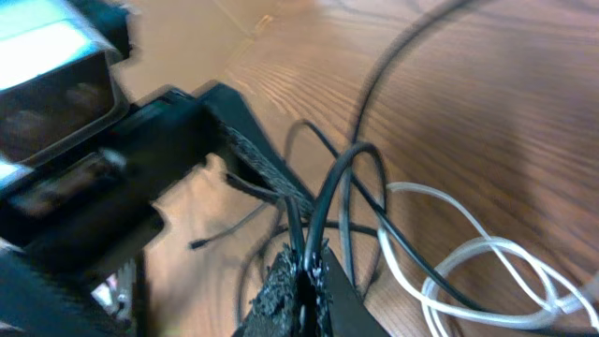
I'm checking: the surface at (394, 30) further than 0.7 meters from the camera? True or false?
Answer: False
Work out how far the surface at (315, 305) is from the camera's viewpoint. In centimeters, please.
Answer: Around 6.7 centimeters
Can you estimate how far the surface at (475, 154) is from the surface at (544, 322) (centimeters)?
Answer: Around 13.2 centimeters
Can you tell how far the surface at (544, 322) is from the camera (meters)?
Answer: Around 0.180 meters
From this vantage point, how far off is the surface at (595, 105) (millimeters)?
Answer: Around 221 millimeters
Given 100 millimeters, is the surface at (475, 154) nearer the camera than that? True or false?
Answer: False
